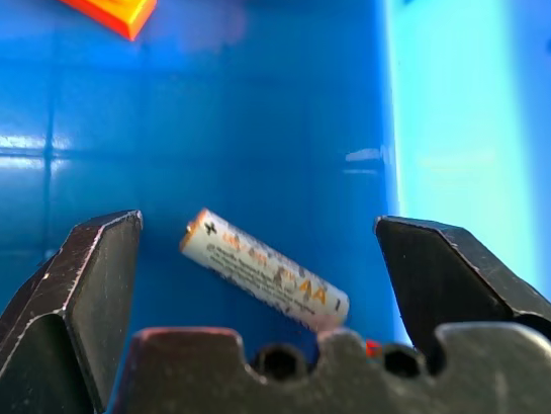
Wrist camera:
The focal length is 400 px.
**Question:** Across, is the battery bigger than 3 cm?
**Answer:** no

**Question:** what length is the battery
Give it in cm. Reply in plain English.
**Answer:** Estimated 5.1 cm.

